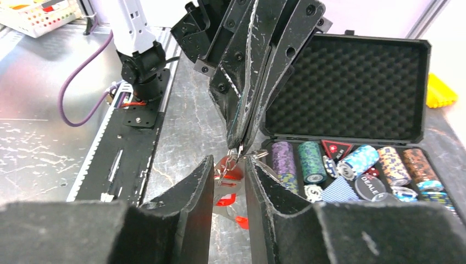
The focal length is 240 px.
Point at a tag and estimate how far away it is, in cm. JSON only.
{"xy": [337, 148], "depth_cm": 45.6}
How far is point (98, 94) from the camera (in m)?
0.579
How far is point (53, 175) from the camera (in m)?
0.447
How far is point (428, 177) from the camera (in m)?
0.415
